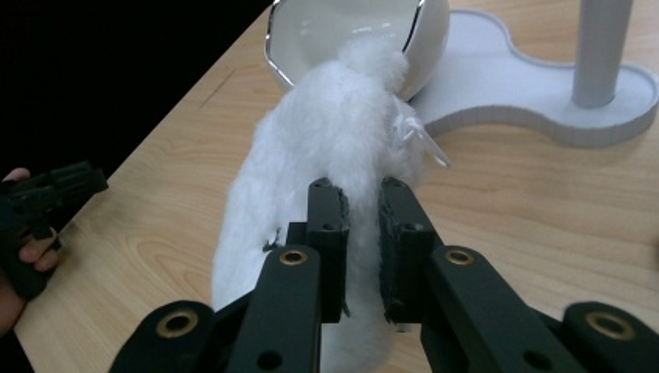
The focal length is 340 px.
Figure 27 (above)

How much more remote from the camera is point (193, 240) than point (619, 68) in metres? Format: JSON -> {"value_m": 0.117}
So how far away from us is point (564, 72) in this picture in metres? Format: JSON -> {"value_m": 0.219}
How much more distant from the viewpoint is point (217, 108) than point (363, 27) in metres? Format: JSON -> {"value_m": 0.157}
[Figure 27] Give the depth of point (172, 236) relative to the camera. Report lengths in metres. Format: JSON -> {"value_m": 0.315}
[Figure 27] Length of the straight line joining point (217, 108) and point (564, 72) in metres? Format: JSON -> {"value_m": 0.375}
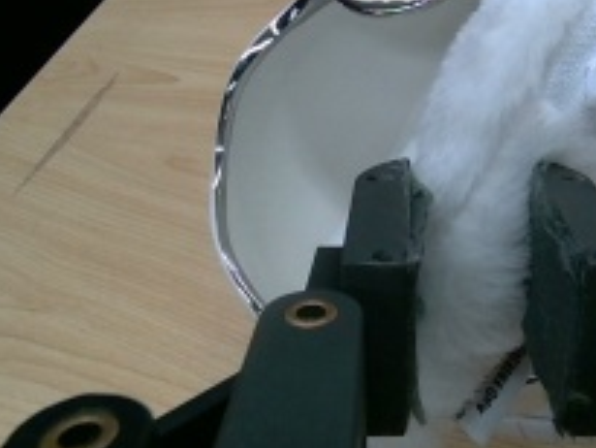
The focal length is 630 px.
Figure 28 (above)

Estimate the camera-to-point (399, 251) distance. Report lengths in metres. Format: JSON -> {"value_m": 0.073}
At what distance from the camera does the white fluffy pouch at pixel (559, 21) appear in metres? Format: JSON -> {"value_m": 0.098}
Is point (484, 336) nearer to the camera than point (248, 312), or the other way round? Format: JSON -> {"value": "point (484, 336)"}
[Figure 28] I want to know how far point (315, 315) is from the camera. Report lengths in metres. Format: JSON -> {"value_m": 0.072}
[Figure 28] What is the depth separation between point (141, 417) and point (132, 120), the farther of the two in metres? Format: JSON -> {"value_m": 0.315}
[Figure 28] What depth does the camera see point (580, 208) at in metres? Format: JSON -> {"value_m": 0.073}
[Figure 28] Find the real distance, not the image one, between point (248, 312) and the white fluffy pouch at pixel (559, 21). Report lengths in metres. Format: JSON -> {"value_m": 0.194}
